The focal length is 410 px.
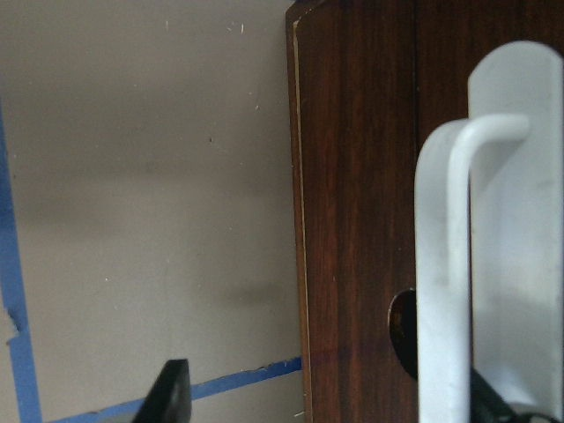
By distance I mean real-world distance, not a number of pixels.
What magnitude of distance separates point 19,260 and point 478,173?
0.216m

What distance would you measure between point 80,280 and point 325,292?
136 mm

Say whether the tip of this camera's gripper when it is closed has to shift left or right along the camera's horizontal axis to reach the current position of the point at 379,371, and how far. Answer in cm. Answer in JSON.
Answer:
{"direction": "right", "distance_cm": 3.4}

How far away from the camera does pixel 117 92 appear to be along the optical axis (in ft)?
0.727

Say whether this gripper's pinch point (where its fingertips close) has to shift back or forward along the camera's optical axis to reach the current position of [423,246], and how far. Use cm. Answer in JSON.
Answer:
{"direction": "back", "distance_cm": 4.7}

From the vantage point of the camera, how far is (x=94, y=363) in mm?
227

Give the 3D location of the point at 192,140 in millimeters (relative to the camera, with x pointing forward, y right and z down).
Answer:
(241, -56, -40)

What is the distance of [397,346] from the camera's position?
186mm

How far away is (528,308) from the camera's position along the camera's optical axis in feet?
0.385

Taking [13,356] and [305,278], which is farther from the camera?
[305,278]

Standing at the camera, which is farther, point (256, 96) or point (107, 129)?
point (256, 96)

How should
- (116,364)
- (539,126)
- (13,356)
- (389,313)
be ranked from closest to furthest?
(539,126) → (389,313) → (13,356) → (116,364)

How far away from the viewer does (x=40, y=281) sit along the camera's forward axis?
21.3 centimetres

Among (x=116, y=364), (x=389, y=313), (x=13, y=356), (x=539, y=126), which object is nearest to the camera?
(x=539, y=126)

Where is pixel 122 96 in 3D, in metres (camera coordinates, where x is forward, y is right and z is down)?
(0.223, -0.090, -0.062)

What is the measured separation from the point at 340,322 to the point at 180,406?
11.9 cm

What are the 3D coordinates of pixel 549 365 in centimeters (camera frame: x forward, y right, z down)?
(11.3, 7.3, 4.4)

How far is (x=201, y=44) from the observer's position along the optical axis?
239 millimetres

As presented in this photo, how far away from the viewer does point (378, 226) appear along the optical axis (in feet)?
0.621

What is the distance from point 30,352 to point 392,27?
0.238 m

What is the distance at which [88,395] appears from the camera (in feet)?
0.743

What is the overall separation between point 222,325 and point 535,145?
203mm

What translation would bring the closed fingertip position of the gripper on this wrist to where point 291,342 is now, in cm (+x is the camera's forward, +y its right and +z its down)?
(11.9, -0.8, 3.1)

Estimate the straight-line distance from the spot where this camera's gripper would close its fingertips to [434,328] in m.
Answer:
0.063

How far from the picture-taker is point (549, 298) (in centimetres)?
11.2

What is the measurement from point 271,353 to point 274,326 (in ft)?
0.061

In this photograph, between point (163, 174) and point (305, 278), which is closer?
point (163, 174)
